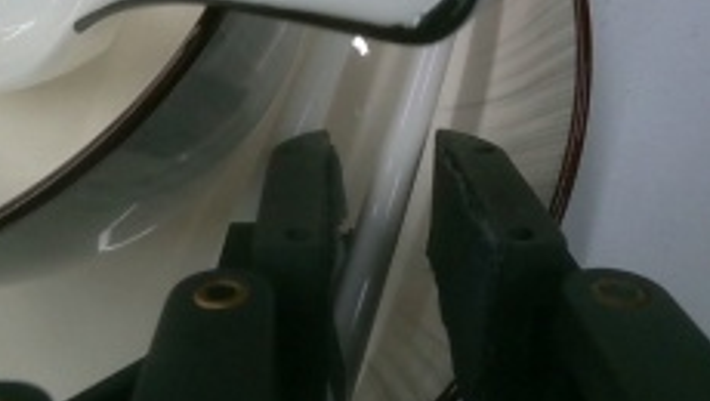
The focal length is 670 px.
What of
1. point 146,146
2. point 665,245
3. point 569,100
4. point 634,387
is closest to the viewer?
point 634,387

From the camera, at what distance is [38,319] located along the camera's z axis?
0.141 meters

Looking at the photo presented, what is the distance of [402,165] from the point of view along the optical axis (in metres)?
0.104

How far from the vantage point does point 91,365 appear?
0.451 feet

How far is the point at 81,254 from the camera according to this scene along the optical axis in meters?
0.100

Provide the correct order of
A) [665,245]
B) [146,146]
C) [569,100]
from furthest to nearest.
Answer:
[665,245], [569,100], [146,146]

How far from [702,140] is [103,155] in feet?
0.368

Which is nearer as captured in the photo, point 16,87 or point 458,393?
point 458,393

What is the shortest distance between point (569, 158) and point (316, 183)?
0.127 feet

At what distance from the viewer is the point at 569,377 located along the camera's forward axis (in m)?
0.071

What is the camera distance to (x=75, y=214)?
0.275 ft

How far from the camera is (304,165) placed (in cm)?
9.2

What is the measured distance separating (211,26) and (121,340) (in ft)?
0.283

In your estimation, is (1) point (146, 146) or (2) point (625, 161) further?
(2) point (625, 161)

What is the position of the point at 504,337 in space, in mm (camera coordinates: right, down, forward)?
(16, 15, 76)

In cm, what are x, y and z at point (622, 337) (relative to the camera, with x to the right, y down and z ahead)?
(2.5, 1.3, 6.4)

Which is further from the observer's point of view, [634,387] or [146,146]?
[146,146]

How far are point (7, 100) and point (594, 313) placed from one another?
0.124 meters

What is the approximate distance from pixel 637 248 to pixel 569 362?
0.230 ft

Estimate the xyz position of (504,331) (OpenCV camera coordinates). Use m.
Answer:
(0.016, 0.014, 0.076)

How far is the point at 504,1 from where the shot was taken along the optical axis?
0.126m

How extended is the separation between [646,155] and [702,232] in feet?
0.057

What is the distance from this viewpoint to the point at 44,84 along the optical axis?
137 mm
